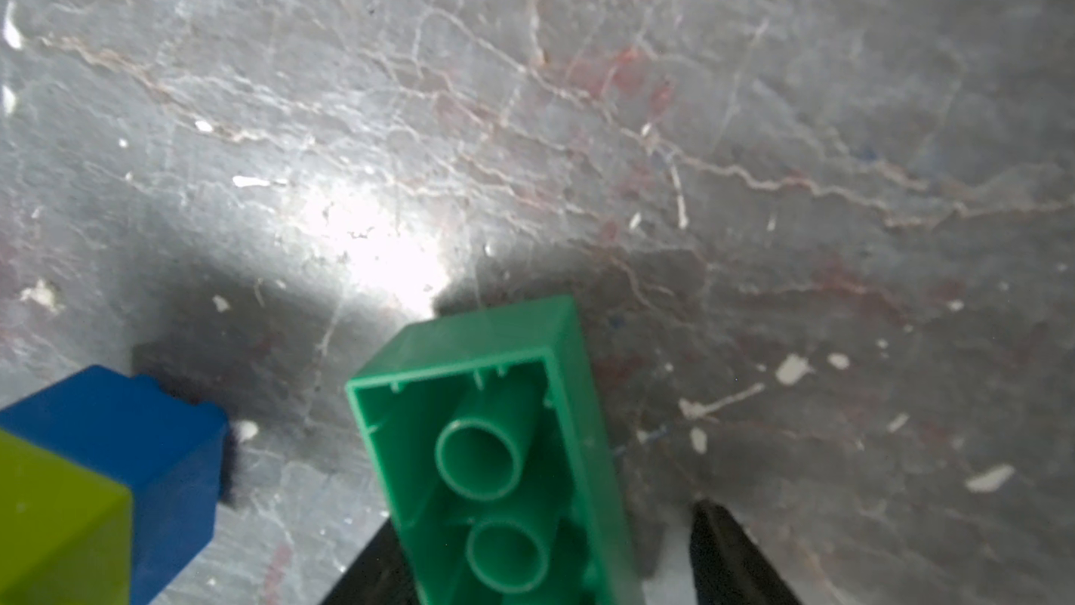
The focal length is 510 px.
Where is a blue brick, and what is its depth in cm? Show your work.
Pixel: (103, 417)
Edge pixels: (74, 375), (202, 547)
Size in pixels = √((202 − 74)² + (547 − 375)²) = 214 px
Physical size ≈ 4.2 cm
Depth = focal length × physical size / size in pixels = 510 × 4.2 / 214 = 10.0 cm
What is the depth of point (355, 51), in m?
0.086
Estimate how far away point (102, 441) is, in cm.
9.4
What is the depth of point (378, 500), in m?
0.110
